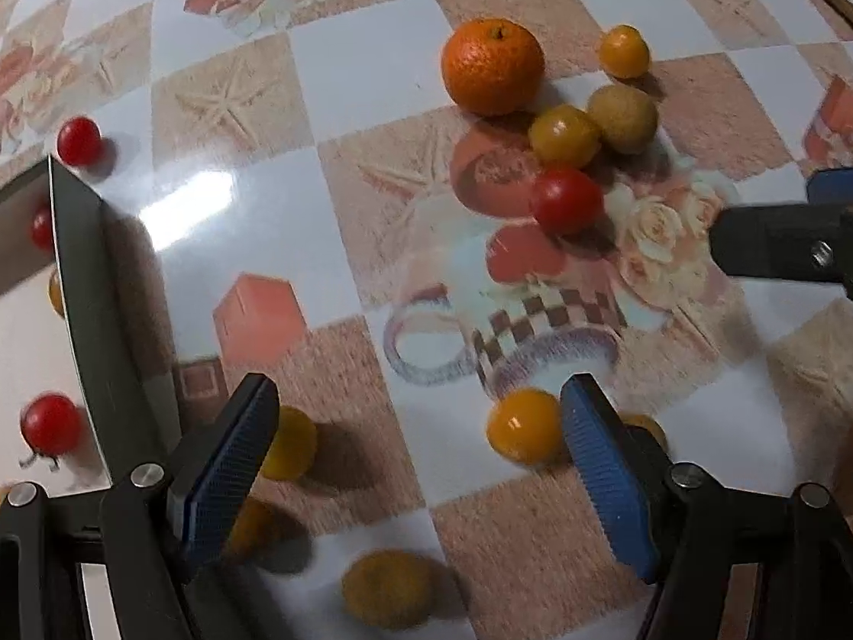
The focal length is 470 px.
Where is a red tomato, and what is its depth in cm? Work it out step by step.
Pixel: (566, 200)
Opposite edges: (566, 168), (566, 237)
Size in the image = 237 − 168 = 69 px
True size ≈ 2.1 cm
Depth = focal length × true size ÷ size in the image = 470 × 2.1 ÷ 69 = 14.3 cm
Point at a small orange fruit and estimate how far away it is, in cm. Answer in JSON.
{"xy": [522, 425], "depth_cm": 11.8}
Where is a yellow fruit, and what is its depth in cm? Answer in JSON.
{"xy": [562, 136], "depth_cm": 14.4}
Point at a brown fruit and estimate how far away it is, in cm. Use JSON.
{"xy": [388, 587], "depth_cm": 10.1}
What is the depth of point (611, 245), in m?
0.150
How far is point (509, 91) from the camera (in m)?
0.145
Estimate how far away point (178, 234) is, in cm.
15.3
